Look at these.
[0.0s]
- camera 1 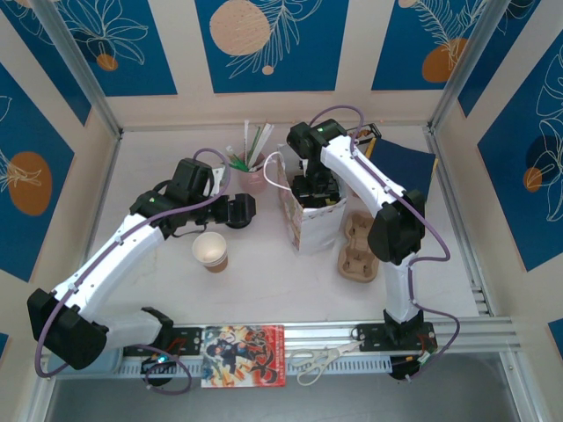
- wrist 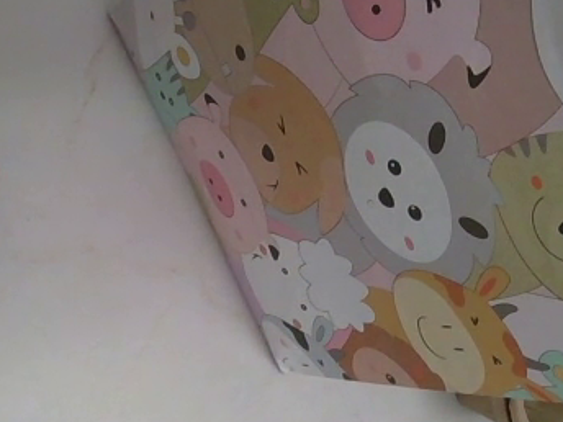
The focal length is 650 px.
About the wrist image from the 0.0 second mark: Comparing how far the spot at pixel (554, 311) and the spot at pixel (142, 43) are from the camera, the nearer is the spot at pixel (554, 311).
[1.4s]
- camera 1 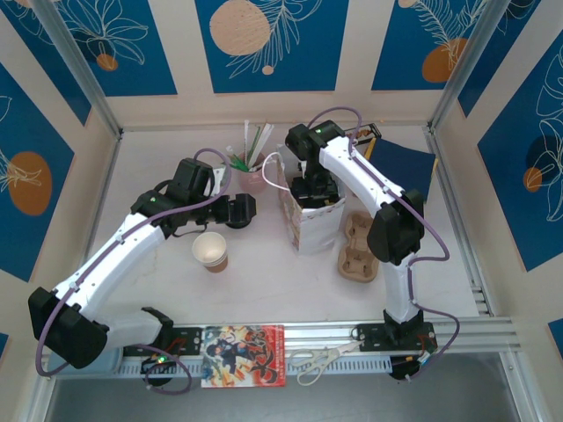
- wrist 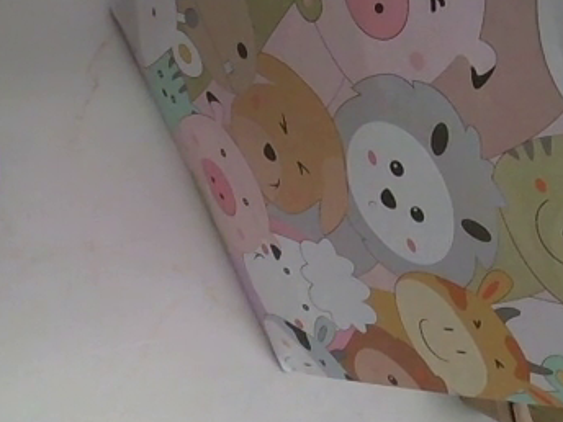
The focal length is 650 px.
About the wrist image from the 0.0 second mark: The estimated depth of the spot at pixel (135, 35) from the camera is 30.4 cm.
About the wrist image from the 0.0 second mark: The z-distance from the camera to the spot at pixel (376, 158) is 22.1 cm.
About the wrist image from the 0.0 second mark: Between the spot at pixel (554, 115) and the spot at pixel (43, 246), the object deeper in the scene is the spot at pixel (43, 246).
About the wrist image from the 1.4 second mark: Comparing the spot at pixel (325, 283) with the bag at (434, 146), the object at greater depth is the spot at pixel (325, 283).
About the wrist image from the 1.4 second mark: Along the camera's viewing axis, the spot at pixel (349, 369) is 28.7 cm out.
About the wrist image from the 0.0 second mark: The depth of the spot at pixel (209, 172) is 30.5 cm.
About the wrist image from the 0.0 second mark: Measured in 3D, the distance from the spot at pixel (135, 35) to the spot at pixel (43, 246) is 10.8 cm.
